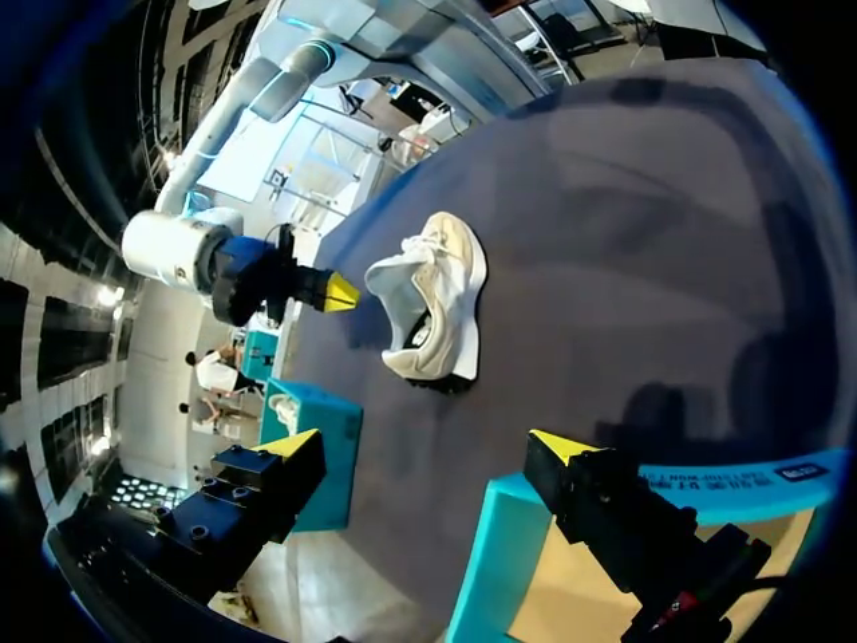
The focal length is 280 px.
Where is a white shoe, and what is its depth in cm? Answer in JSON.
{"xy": [426, 287], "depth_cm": 35.3}
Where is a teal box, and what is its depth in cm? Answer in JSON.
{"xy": [260, 347], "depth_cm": 144.4}
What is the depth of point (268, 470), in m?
0.063
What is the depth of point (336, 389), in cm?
68.2
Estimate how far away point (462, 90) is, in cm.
64.5
